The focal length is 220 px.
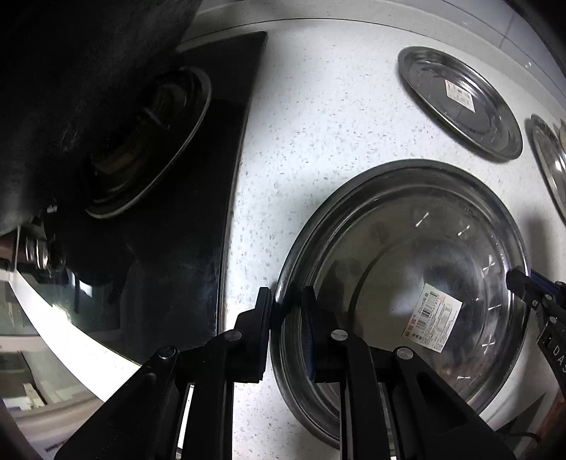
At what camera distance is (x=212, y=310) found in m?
0.154

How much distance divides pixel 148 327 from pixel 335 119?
26.6 centimetres

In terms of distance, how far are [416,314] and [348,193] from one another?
104 millimetres

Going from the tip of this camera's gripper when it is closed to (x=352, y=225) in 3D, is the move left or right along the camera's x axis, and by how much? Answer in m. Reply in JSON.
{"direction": "right", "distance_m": 0.045}

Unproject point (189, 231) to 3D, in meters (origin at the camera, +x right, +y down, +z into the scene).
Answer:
(-0.078, -0.007, 0.170)

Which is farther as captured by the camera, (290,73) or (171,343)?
(290,73)

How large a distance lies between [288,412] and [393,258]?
0.473 ft

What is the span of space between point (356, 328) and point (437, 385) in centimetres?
8.9

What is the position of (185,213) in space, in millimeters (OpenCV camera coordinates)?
(-84, -23, 174)

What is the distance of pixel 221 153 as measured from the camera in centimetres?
18.3

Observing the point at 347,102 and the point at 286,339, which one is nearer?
the point at 286,339

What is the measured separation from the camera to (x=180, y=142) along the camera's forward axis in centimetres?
17.6

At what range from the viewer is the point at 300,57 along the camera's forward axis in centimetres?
21.7

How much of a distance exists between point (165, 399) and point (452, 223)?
198mm

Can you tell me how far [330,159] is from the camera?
18.3cm

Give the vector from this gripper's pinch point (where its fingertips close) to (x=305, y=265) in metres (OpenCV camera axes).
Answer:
(0.014, -0.019, 0.002)

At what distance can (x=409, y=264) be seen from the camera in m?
0.138

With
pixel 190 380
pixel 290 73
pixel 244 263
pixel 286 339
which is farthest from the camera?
pixel 290 73

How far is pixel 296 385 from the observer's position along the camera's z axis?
0.403 ft

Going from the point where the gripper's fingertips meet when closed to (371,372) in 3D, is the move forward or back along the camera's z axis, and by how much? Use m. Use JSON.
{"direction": "back", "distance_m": 0.073}

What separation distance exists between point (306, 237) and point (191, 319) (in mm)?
110

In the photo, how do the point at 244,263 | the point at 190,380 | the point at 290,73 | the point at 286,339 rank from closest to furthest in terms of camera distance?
the point at 190,380, the point at 286,339, the point at 244,263, the point at 290,73

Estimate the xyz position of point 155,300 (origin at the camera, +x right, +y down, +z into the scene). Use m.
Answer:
(-0.110, 0.053, 0.160)

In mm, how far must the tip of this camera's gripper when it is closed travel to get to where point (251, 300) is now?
37

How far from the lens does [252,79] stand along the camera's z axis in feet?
0.698

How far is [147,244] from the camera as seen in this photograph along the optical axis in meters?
0.172
